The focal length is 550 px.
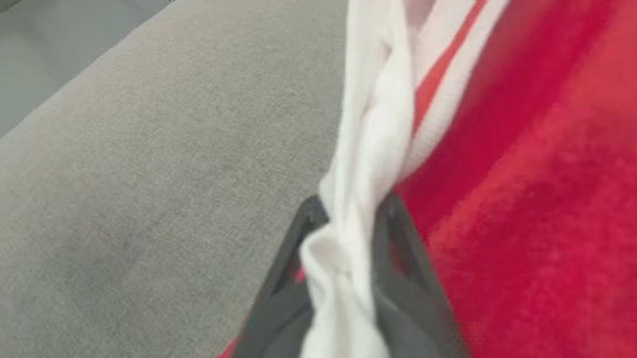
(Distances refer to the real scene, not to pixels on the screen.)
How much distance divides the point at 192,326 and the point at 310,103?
0.133 m

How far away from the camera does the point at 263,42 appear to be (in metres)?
0.387

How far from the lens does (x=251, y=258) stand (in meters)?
0.244

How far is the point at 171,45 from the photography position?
0.465 meters

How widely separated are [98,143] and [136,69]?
9.8 centimetres

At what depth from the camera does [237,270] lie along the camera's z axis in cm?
24.4

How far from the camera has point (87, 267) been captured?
29.8 cm

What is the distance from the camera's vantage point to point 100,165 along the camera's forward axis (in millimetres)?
365

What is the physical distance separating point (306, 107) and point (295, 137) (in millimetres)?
24

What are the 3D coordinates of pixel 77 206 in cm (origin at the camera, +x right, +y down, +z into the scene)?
(-14.7, 1.7, 34.3)

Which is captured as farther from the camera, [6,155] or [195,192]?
[6,155]

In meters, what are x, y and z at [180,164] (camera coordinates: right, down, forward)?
(-0.080, -0.009, 0.321)

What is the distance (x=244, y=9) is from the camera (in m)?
0.452

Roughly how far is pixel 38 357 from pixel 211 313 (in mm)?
97

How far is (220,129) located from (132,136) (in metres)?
0.080

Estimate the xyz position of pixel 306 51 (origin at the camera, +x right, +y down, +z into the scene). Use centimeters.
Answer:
(-0.8, -8.1, 34.8)

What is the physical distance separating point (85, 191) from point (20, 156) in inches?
4.38

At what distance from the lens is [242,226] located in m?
0.260

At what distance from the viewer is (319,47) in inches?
13.53
